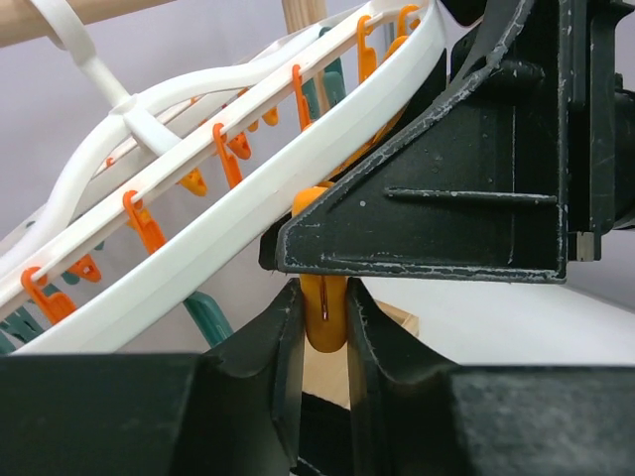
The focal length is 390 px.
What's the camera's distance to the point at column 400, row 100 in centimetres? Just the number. 15.2
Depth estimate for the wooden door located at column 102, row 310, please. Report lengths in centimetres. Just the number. No wooden door visible
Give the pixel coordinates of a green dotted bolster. No green dotted bolster in this image
